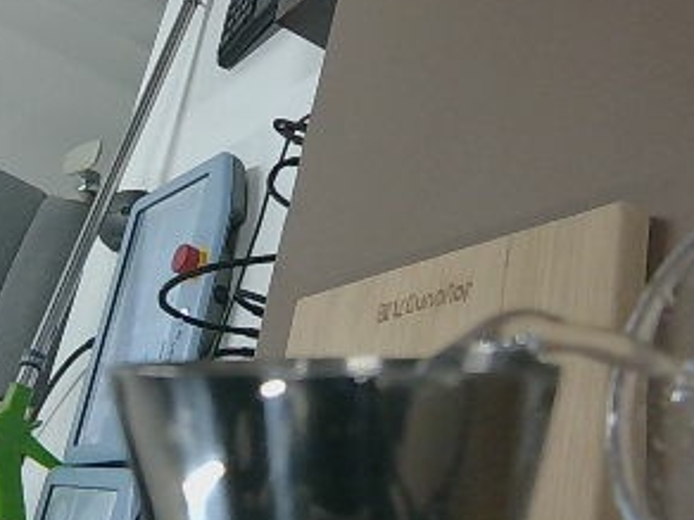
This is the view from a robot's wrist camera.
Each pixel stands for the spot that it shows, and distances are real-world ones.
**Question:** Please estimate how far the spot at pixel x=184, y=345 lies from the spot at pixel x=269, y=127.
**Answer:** 23.7 cm

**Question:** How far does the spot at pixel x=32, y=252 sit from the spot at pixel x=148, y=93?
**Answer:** 84.8 cm

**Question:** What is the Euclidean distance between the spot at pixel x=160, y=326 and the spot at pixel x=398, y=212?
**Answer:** 47.4 cm

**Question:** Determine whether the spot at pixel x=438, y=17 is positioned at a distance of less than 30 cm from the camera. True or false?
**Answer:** False

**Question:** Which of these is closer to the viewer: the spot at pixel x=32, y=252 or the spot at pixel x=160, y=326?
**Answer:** The spot at pixel x=160, y=326

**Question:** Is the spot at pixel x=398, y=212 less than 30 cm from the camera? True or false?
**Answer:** False

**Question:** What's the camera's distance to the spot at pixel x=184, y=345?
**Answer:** 97.3 cm

